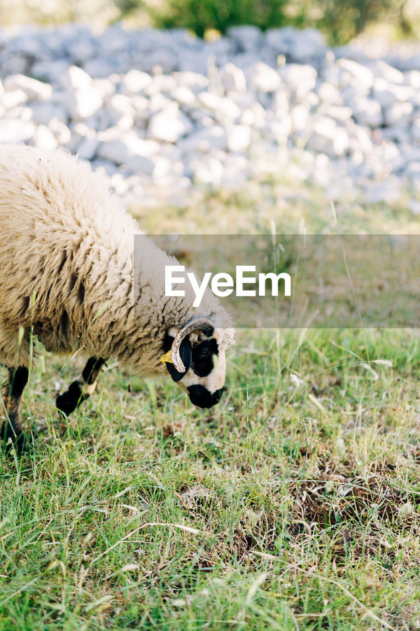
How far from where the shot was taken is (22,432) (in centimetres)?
309

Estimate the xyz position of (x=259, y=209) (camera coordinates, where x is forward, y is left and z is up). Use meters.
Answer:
(5.85, -0.49, 1.05)

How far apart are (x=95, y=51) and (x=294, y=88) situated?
3.06 m

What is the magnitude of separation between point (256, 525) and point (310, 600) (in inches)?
17.2

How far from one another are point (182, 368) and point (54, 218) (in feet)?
3.18

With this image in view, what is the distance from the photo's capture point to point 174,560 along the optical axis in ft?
8.29

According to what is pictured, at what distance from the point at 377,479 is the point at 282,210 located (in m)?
3.30

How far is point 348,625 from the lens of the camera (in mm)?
2234

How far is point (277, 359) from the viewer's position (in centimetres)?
349

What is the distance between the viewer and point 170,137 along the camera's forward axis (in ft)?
23.2

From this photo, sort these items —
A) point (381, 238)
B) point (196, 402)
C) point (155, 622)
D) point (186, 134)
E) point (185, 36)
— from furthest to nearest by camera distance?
1. point (185, 36)
2. point (186, 134)
3. point (381, 238)
4. point (196, 402)
5. point (155, 622)

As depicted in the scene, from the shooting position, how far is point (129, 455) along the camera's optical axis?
10.2ft

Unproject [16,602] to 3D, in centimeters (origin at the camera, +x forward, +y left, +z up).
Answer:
(221, 69, -103)

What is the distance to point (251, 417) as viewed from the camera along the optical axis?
3431 millimetres

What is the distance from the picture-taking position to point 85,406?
3366mm

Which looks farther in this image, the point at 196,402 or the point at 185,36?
the point at 185,36

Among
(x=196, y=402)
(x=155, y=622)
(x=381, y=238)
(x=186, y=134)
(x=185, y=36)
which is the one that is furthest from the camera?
(x=185, y=36)

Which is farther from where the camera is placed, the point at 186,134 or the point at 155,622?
the point at 186,134

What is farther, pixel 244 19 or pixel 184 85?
pixel 244 19

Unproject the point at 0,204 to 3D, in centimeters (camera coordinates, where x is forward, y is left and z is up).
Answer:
(290, 102, 54)

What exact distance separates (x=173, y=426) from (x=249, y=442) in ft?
1.41

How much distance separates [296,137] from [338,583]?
19.9 ft

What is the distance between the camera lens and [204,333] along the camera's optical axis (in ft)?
9.51
